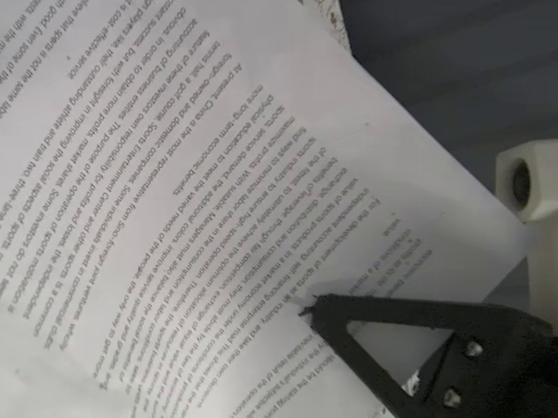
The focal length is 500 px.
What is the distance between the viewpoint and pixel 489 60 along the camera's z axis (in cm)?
55.7

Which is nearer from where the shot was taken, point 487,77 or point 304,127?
point 304,127

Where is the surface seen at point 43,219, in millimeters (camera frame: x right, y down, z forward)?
(-87, 3, 170)

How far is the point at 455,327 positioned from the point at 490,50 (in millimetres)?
396

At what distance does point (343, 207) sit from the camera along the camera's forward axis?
0.801 feet

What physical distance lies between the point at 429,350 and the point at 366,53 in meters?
0.41

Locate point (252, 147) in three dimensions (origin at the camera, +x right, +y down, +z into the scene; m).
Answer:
(-0.014, -0.026, 0.236)

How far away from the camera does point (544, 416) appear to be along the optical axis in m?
0.20

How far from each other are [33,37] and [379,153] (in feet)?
0.51

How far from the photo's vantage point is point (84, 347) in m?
0.18

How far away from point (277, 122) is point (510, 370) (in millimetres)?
136

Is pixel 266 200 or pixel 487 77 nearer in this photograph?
pixel 266 200

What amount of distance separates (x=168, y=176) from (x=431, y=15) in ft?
1.41

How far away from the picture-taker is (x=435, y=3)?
0.55 metres

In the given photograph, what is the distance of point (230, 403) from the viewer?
237 mm

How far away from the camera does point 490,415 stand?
21.9 centimetres

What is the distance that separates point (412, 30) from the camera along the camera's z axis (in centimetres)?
57.1

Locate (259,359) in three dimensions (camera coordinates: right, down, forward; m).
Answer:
(-0.011, 0.068, 0.240)

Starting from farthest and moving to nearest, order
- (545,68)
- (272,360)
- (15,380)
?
(545,68), (272,360), (15,380)

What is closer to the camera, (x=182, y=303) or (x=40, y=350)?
(x=40, y=350)

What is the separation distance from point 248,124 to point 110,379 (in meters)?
0.12

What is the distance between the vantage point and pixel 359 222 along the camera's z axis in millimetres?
245

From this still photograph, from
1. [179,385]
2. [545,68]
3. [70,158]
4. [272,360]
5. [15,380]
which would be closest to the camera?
[15,380]
